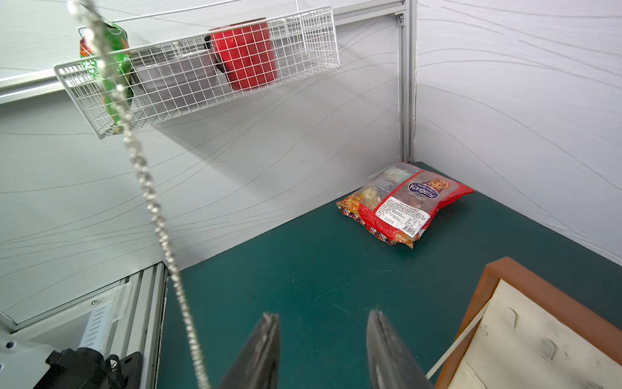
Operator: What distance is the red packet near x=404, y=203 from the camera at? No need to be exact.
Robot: 54 cm.
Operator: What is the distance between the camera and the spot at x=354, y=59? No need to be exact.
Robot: 60 cm.
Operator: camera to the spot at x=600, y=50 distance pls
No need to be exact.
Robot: 34 cm.
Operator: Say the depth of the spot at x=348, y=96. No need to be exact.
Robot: 63 cm.
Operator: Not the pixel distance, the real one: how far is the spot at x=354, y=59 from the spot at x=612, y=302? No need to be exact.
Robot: 62 cm.
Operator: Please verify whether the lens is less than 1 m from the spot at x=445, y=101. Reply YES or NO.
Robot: YES.
